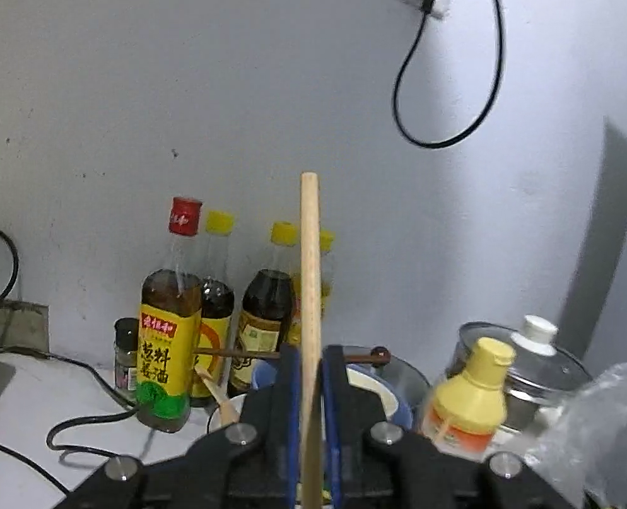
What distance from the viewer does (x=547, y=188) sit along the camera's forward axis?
24.94 inches

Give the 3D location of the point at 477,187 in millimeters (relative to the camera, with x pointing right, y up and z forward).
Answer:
(265, 108, 580)

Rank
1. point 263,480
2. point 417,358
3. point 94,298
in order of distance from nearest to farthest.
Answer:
point 263,480, point 94,298, point 417,358

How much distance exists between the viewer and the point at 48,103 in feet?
1.197

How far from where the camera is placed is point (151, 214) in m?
0.445

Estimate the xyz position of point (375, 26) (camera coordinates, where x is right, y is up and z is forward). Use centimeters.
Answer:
(8.7, 31.3, 46.1)

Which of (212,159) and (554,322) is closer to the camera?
(212,159)

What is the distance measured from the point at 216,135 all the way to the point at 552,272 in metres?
0.694

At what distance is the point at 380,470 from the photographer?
71mm

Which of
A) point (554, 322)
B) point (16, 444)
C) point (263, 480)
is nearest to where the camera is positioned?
point (263, 480)

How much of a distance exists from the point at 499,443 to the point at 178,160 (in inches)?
18.19

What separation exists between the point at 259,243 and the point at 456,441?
0.350m

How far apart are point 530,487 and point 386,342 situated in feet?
1.852

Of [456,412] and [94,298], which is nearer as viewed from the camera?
[456,412]

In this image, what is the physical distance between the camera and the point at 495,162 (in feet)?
1.899

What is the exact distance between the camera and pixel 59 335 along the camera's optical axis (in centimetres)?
44.3

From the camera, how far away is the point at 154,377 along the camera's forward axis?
36.9 centimetres

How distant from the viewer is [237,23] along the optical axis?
1.345 ft

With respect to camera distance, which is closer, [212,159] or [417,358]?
[212,159]

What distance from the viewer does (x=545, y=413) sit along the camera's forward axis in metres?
0.286

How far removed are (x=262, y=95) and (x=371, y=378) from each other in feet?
1.179

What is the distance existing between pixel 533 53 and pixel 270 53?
0.482m

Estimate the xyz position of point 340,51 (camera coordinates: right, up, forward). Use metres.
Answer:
(0.036, 0.267, 0.458)
